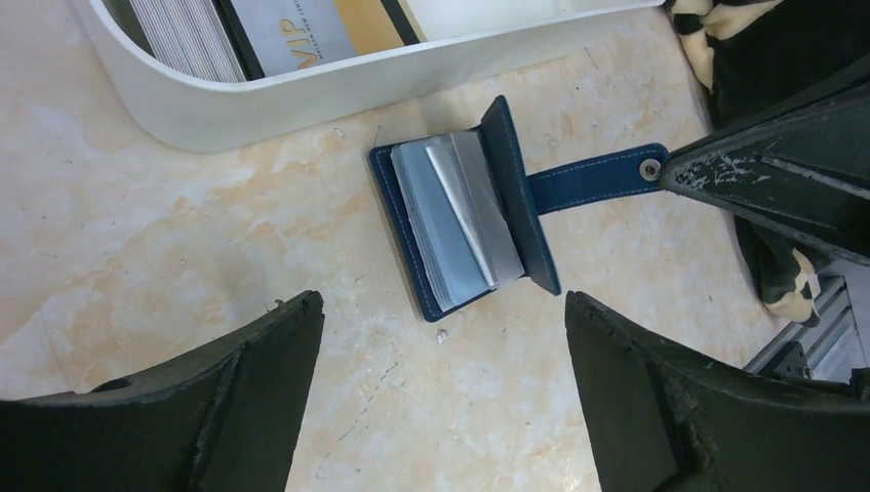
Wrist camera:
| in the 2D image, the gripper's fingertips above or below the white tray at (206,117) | Below |
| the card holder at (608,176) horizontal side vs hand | Right |
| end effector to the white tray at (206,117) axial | 5.8 cm |
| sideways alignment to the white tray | Left by 8.6 cm |
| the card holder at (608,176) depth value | 19.3 cm |
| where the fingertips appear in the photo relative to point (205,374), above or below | Above |
